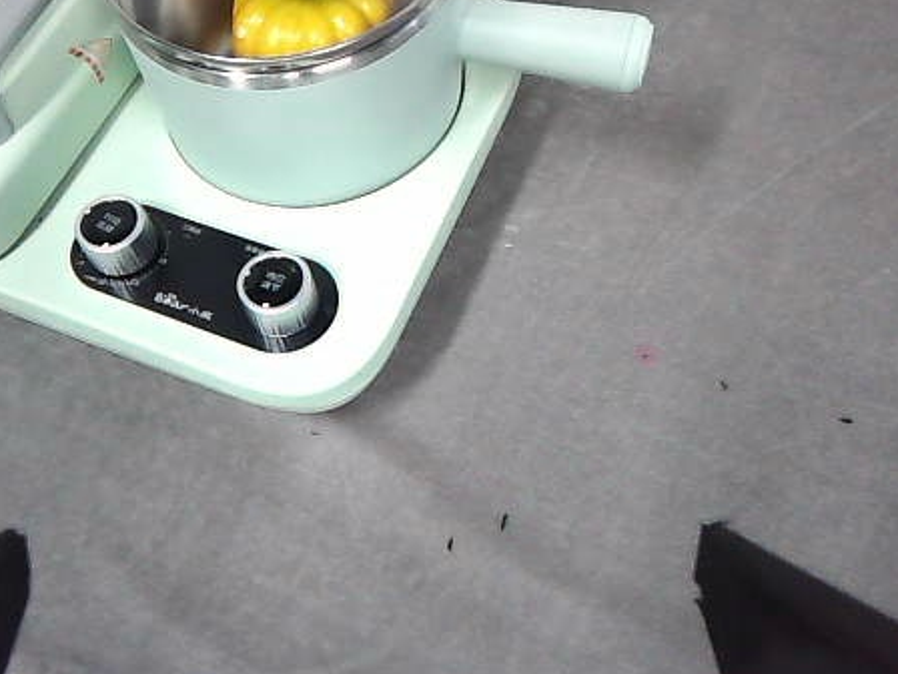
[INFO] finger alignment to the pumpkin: left 24 mm, up 65 mm
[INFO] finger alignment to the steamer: left 24 mm, up 16 mm
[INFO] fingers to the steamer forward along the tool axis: 287 mm
